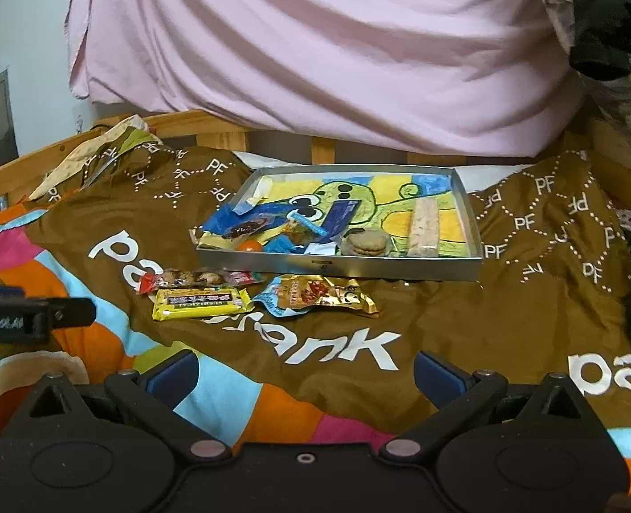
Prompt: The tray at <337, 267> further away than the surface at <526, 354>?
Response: Yes

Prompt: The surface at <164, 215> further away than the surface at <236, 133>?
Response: No

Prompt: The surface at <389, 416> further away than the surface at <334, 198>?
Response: No

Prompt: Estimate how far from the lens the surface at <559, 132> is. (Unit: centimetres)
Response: 48.5 centimetres

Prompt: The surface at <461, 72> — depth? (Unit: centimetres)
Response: 52.0 centimetres

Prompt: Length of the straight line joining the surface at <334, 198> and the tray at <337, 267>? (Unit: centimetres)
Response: 19.2 centimetres

